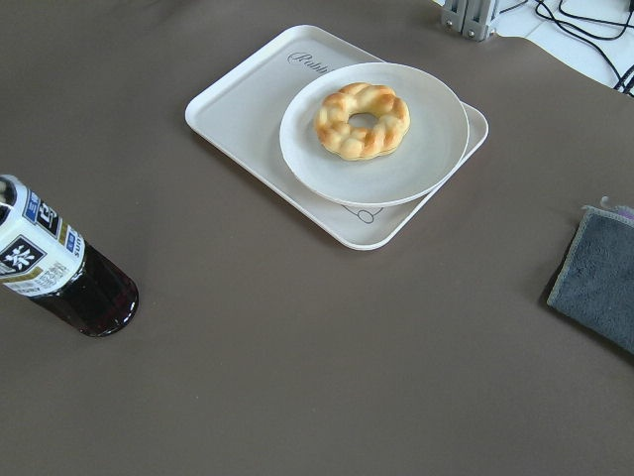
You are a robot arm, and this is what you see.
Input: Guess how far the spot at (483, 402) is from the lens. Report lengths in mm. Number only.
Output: 369
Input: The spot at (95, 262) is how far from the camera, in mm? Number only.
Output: 371
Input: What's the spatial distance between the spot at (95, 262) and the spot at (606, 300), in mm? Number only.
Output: 427
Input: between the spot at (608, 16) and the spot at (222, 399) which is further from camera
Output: spot at (608, 16)
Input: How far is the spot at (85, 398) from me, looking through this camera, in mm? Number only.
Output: 404
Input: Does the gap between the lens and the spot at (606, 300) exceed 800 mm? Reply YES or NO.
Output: NO
